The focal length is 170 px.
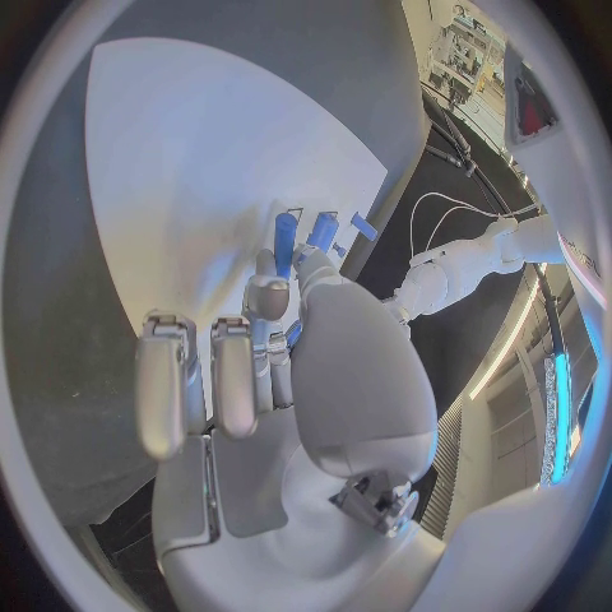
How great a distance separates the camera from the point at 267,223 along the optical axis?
129mm

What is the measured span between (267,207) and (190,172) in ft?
0.202

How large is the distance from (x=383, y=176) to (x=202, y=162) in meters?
0.328

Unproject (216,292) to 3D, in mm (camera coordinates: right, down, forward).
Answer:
(-66, -8, 127)

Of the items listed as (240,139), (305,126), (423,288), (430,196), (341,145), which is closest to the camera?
(240,139)

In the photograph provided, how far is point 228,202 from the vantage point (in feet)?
0.299

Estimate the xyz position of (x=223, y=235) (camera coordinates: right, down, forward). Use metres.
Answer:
(-0.050, -0.037, 0.102)

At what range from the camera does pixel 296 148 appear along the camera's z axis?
104mm

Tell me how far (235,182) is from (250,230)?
0.035 metres

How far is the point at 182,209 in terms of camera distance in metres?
0.071

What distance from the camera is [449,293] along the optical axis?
0.294 meters

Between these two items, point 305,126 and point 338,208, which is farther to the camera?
point 338,208

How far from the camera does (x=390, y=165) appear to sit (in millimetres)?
273

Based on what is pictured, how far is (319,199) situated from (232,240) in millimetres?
100

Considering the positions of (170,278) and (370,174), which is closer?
(170,278)

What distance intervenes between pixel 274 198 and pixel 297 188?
2.5cm

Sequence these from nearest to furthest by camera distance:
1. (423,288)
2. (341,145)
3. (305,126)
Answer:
(305,126)
(341,145)
(423,288)

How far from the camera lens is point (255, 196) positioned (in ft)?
0.343

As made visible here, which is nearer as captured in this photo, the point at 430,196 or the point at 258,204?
the point at 258,204

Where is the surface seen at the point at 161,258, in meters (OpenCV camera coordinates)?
(-0.075, -0.020, 0.074)

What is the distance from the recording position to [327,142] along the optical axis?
0.121m

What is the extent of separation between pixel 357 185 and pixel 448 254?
0.266 meters

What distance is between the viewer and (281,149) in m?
0.096
